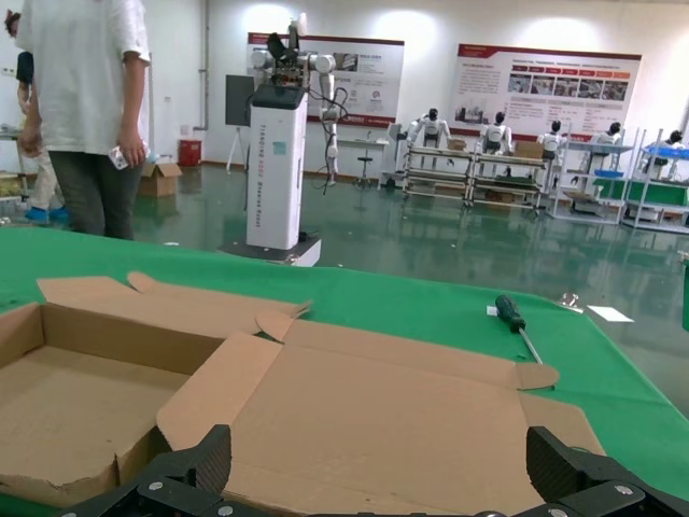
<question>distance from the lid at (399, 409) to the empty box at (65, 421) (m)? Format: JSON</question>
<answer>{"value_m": 0.30}</answer>
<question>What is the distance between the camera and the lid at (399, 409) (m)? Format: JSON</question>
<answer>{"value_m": 0.35}</answer>
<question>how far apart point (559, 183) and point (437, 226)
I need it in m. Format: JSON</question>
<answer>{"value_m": 2.44}</answer>
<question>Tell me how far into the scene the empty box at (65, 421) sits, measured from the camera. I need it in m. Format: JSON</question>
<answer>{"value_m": 0.37}</answer>
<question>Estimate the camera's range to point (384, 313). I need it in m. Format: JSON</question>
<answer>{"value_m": 0.66}</answer>
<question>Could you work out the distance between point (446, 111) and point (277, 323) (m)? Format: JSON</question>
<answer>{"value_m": 6.66}</answer>
